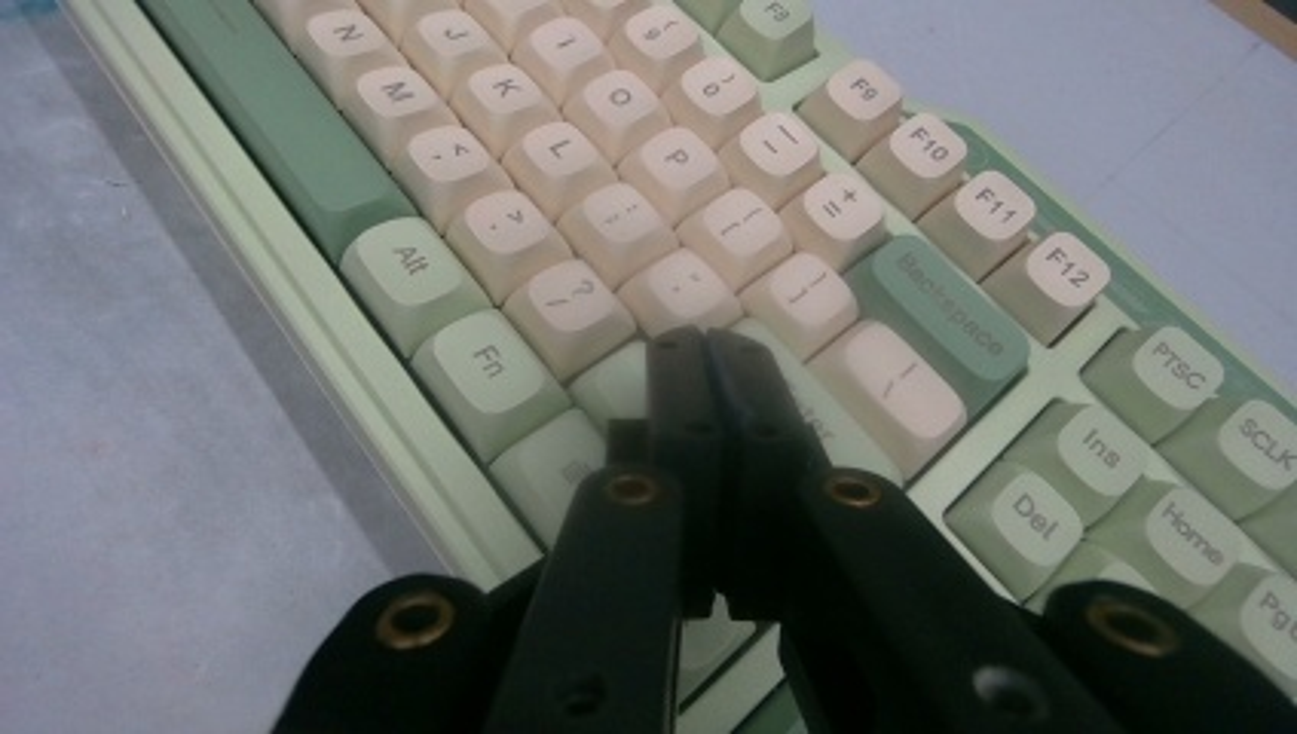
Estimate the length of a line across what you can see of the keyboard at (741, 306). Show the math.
Physical size: about 21.0 cm
Edge pixels: (225, 236), (1261, 377)
Size in pixels = sqrt((1261 - 225)^2 + (377 - 236)^2) = 1046 px
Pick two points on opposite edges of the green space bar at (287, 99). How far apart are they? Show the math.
Physical size: about 1.7 cm
Edge pixels: (241, 136), (313, 80)
Size in pixels = sqrt((313 - 241)^2 + (136 - 80)^2) = 91 px
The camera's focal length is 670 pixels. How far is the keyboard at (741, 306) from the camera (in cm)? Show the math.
Distance from the camera = focal length * physical size / size in pixels = 670 * 21.0 / 1046 = 13.5 cm
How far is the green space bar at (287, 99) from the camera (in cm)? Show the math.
Distance from the camera = focal length * physical size / size in pixels = 670 * 1.7 / 91 = 12.5 cm
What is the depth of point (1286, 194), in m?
0.229
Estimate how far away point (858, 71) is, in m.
0.147
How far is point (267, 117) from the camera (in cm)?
12.3
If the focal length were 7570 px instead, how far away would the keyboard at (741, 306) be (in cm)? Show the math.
Distance from the camera = focal length * physical size / size in pixels = 7570 * 21.0 / 1046 = 152.0 cm
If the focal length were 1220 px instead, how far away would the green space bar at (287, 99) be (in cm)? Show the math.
Distance from the camera = focal length * physical size / size in pixels = 1220 * 1.7 / 91 = 22.8 cm
